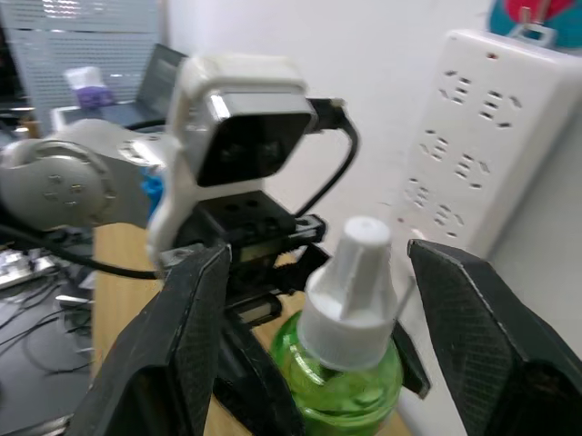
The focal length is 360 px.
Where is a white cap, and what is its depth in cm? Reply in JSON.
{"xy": [346, 320], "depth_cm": 9.5}
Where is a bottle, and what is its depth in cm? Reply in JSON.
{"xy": [334, 353], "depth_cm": 10.1}
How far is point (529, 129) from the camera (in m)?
0.195
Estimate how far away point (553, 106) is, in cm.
18.7
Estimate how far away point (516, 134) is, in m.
0.202
